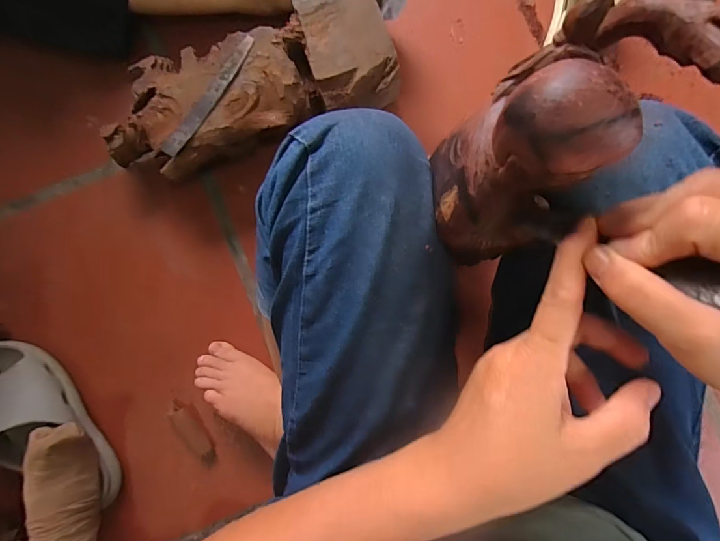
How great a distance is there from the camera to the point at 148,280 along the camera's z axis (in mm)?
571

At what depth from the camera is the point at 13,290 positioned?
570 mm

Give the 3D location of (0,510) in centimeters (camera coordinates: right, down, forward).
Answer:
(-45.2, 30.2, 52.6)

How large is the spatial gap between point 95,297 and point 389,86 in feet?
1.561

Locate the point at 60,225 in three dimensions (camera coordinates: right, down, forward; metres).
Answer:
(-0.421, -0.063, 0.587)

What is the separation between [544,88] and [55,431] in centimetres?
58.3

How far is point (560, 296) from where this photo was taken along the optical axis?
0.208 metres

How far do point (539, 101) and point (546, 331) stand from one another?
0.109 m

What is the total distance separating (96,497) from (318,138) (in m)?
0.522

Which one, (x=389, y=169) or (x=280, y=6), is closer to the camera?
(x=389, y=169)

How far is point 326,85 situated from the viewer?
503 millimetres

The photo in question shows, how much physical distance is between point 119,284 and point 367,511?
0.487 m

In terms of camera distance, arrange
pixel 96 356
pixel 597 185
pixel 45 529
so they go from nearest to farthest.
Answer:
pixel 597 185, pixel 45 529, pixel 96 356

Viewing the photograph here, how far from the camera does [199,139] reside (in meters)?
0.506

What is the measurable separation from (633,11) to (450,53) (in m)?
0.457

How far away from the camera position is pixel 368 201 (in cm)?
26.6

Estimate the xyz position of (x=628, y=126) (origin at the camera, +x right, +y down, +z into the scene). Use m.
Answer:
(0.111, -0.060, 0.173)

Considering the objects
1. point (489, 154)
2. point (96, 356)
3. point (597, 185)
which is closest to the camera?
point (489, 154)

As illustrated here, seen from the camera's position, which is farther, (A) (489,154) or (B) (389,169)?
(B) (389,169)

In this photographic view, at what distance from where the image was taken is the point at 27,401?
506mm

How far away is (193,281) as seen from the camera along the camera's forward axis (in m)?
0.580

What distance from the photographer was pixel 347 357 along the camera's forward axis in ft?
0.914

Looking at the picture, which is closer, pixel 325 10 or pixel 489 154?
pixel 489 154
